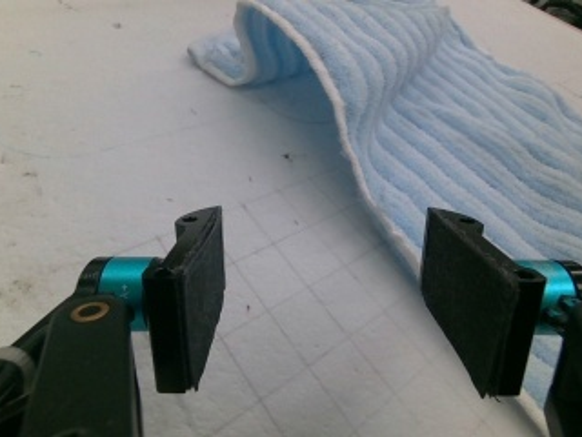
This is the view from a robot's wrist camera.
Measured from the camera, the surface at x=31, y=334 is 66mm away.
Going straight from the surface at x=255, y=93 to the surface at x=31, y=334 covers 196mm.
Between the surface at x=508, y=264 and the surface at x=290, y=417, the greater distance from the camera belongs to the surface at x=290, y=417.
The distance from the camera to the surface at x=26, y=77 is 201mm.
